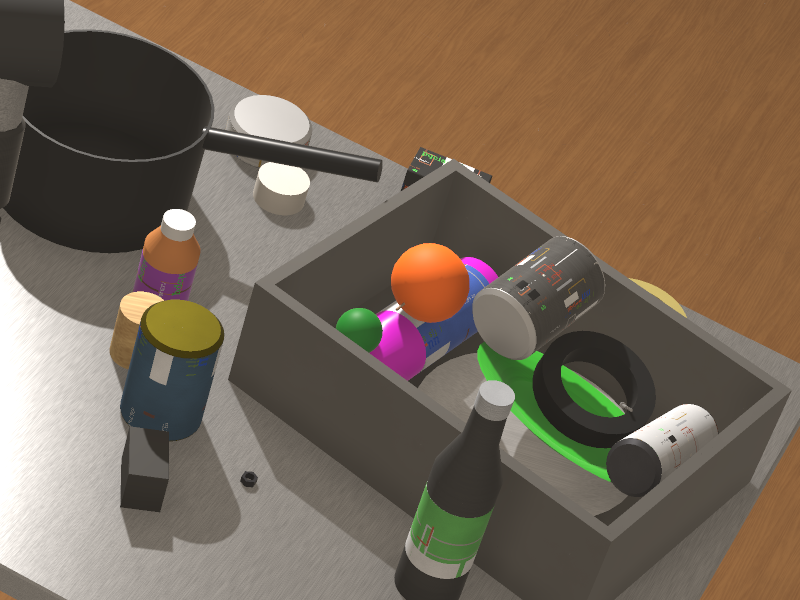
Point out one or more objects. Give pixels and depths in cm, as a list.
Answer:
- block [144, 469]: 239.3 cm
- ball [361, 328]: 252.1 cm

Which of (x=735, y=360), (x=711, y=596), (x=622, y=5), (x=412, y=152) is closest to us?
(x=735, y=360)

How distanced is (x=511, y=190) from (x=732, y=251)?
351 mm

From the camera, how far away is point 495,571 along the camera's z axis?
2.450m

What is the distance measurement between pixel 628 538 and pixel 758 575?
55.64 inches

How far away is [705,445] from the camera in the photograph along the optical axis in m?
2.470

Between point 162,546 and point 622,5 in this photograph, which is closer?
point 162,546

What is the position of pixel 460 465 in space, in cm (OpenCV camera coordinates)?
(5.0, 13.6, 231.3)

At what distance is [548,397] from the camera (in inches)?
99.10

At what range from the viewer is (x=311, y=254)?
2.536 m

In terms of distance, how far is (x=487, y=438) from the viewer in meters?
2.297

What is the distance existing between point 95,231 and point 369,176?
0.262 m

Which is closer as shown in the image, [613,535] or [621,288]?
[613,535]

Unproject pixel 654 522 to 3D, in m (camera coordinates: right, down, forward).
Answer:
(0.220, 0.192, 2.429)

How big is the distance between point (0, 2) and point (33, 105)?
0.646 metres

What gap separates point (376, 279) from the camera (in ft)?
8.788

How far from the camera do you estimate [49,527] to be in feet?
7.784

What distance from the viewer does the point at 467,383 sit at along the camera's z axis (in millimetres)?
2619
